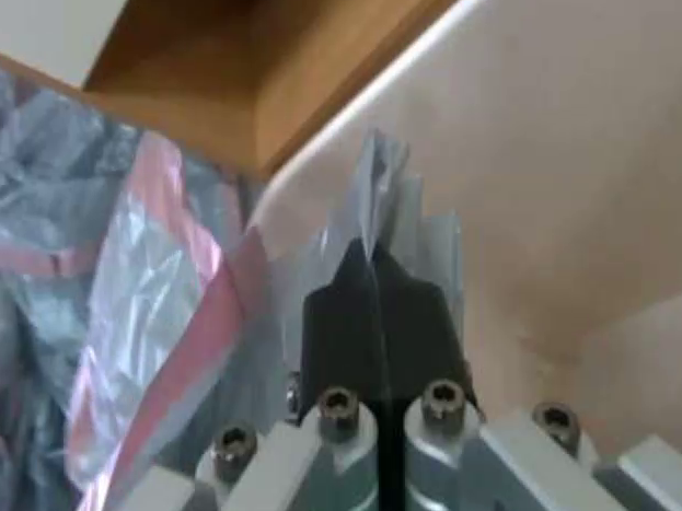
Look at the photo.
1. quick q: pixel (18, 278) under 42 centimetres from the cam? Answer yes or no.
No.
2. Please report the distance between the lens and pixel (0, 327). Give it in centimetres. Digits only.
76.5
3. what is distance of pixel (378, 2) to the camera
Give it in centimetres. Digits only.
51.9
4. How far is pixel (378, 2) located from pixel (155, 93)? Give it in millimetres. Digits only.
244
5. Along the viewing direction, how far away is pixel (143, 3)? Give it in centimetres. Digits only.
58.8
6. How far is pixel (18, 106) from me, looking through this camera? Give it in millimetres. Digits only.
972
